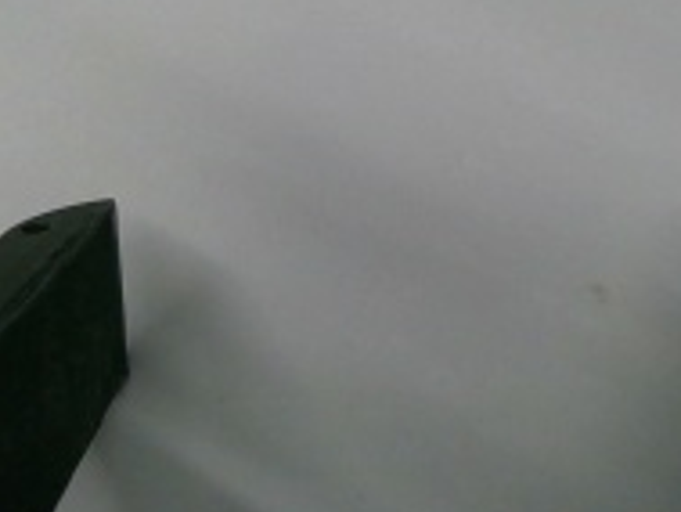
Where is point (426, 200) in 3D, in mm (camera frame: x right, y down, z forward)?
(13, -8, 115)

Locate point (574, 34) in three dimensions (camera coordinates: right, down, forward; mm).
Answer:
(39, -37, 127)

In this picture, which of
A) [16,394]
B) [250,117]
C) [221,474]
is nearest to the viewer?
[16,394]

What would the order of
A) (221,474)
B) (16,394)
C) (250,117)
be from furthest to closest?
(250,117) → (221,474) → (16,394)

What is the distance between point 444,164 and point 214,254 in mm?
37

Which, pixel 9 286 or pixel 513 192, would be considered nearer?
pixel 9 286

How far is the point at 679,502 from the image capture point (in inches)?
3.86

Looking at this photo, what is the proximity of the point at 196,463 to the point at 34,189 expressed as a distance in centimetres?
4.8

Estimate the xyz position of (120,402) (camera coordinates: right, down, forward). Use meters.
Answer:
(-0.029, 0.019, 0.104)

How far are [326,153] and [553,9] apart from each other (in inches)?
1.87

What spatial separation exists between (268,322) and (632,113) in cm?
6.5

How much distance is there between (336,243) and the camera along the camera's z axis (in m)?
0.113

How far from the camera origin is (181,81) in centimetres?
12.4

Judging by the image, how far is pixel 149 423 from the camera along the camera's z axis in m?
0.103

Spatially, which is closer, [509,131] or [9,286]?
[9,286]

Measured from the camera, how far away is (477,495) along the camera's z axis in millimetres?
99

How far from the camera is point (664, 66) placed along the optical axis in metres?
0.124

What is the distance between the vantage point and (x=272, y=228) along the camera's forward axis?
114mm

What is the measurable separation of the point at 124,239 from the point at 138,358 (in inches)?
0.70

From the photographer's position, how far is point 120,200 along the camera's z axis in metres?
0.116

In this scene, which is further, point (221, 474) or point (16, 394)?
point (221, 474)

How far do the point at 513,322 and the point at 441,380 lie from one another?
0.042ft

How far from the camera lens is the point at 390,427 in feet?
0.336
